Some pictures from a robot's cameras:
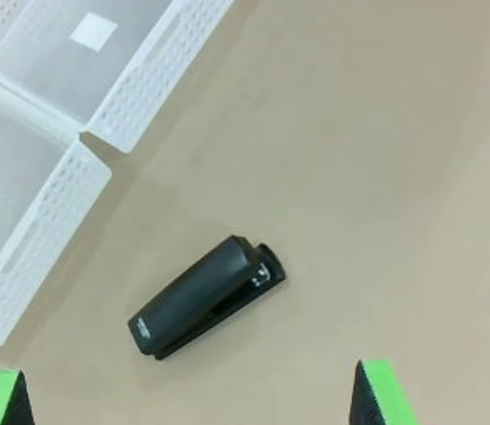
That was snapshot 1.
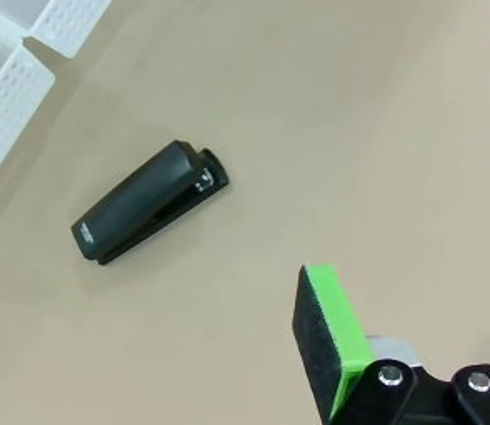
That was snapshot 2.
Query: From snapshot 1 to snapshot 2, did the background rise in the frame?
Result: yes
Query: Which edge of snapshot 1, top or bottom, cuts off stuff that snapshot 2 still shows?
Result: bottom
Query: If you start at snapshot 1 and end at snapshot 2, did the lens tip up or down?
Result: down
